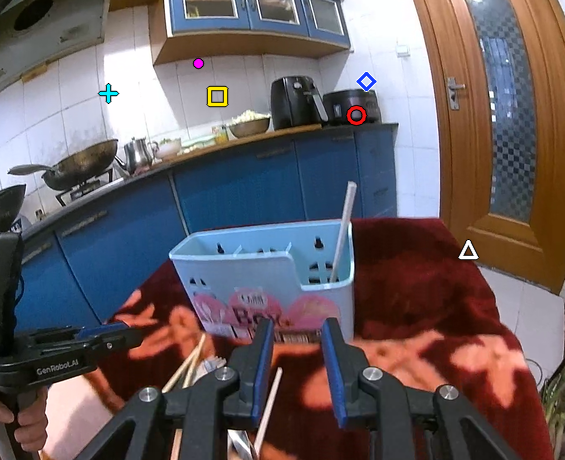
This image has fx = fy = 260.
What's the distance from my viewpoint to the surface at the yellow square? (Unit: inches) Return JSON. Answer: {"result_in": 46.9}
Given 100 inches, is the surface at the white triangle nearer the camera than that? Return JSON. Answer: {"result": true}
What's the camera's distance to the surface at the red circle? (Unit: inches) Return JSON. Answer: {"result_in": 49.2}
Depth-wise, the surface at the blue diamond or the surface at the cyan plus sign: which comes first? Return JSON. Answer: {"result": "surface at the cyan plus sign"}
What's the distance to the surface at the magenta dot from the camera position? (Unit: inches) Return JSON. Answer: {"result_in": 42.5}
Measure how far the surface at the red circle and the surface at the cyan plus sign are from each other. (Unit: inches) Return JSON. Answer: {"result_in": 49.0}
